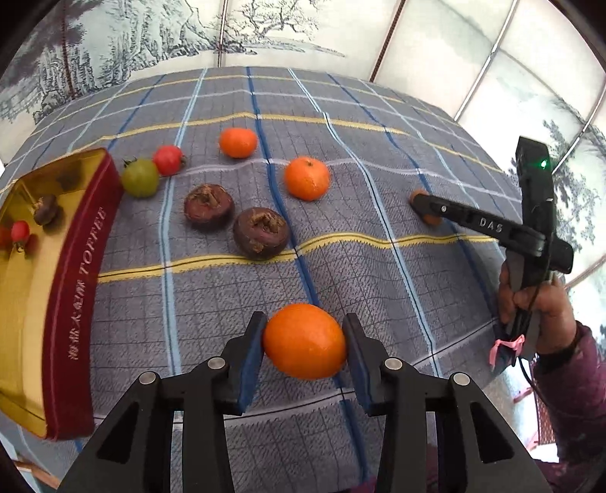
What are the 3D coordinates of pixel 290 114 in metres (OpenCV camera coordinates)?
(-0.019, -0.194, 0.309)

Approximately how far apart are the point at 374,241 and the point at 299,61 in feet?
2.172

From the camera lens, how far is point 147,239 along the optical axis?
15.9 centimetres

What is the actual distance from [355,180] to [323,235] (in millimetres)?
100

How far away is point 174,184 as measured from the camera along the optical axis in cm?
19.5

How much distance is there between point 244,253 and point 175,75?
526 millimetres

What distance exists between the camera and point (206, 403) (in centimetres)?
5.4

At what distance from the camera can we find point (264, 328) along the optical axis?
10.4cm

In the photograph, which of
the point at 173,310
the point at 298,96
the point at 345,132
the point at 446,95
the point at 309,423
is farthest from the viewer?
the point at 446,95

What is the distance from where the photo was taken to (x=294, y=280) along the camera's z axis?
0.550 ft

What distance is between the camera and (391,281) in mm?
185

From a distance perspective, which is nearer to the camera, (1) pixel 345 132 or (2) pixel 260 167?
(2) pixel 260 167

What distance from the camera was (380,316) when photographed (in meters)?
0.145

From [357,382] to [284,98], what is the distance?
1.341 feet

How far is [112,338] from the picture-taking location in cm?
11.4

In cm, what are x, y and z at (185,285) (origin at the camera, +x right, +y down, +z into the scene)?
(-8.2, 2.7, 14.8)

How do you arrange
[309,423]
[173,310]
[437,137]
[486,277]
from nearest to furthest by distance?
[309,423]
[173,310]
[486,277]
[437,137]

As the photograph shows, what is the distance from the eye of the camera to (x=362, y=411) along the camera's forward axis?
12.2 cm

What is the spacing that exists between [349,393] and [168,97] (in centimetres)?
48.0

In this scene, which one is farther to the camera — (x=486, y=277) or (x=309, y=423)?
(x=486, y=277)

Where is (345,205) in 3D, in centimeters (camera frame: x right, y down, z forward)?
(4.1, -3.9, 22.1)

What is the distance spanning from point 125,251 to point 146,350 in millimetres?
82

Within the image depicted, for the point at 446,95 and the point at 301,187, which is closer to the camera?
the point at 301,187
